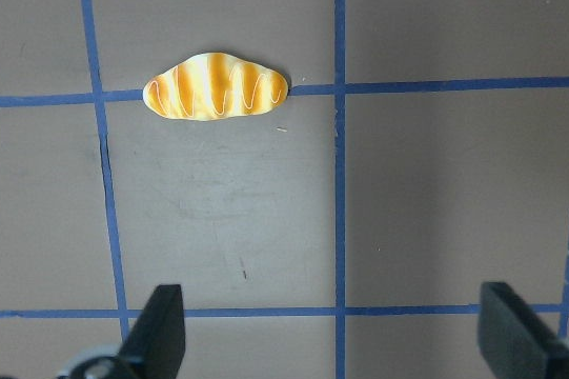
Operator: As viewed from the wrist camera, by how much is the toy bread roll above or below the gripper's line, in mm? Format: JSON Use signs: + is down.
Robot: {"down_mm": -55}
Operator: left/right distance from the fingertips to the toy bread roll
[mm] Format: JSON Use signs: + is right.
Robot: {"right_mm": -91}
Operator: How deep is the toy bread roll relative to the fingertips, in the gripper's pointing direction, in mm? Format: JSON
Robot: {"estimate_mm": 308}
